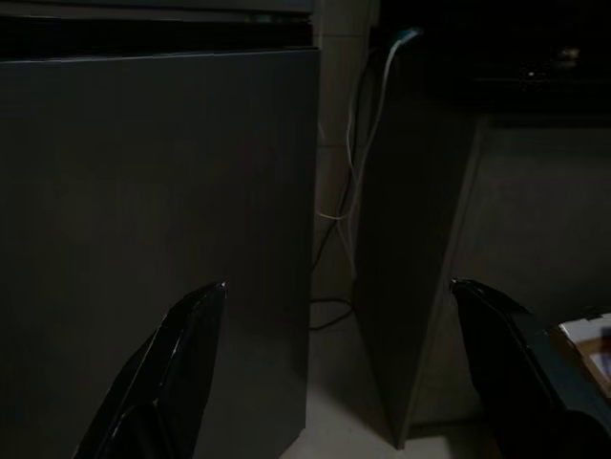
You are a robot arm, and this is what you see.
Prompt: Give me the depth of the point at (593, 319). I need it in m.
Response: 0.690 m.

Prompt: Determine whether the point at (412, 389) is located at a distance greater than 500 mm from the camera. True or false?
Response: True.

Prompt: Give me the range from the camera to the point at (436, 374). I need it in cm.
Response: 76.9 cm.

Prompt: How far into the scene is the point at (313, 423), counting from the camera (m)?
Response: 0.915 m.

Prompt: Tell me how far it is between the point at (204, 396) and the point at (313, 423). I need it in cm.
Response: 92.7 cm.

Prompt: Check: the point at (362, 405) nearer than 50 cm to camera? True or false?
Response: False.

